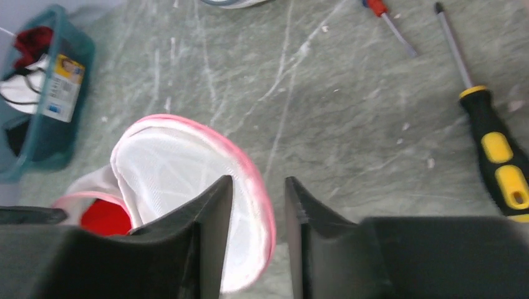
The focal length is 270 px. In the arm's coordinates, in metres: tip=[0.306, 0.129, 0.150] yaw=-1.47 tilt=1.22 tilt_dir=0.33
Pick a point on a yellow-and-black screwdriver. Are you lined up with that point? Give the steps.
Yellow-and-black screwdriver: at (502, 158)
Where the gripper would land, going straight down: (338, 201)
Gap right in the image: about 0.125 m
Gap up in the image: about 0.023 m
Image right, in the arm's axes = (cos(yaw), sin(yaw)) = (cos(-1.47), sin(-1.47)) = (0.101, -0.995)
Image up, in the arm's axes = (-sin(yaw), cos(yaw)) = (0.995, 0.101)
Move = gap right * image right + gap up * image up = 0.125 * (0.101, -0.995) + 0.023 * (0.995, 0.101) = (0.036, -0.122) m
Goal = tip + move = (0.306, 0.129) + (0.036, -0.122) = (0.342, 0.007) m
Length of the move = sqrt(0.036^2 + (-0.122)^2) = 0.127 m
Lined up (within 0.02 m)? 0.127 >= 0.02, so no
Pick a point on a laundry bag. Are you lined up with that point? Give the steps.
Laundry bag: at (173, 156)
Where the gripper would land, going straight down: (338, 201)
Gap right in the image: about -0.078 m
Gap up in the image: about 0.026 m
Image right, in the arm's axes = (cos(yaw), sin(yaw)) = (cos(-1.47), sin(-1.47)) = (0.101, -0.995)
Image up, in the arm's axes = (-sin(yaw), cos(yaw)) = (0.995, 0.101)
Move = gap right * image right + gap up * image up = -0.078 * (0.101, -0.995) + 0.026 * (0.995, 0.101) = (0.018, 0.080) m
Goal = tip + move = (0.306, 0.129) + (0.018, 0.080) = (0.324, 0.209) m
Length of the move = sqrt(0.018^2 + 0.080^2) = 0.082 m
Lined up (within 0.02 m)? 0.082 >= 0.02, so no
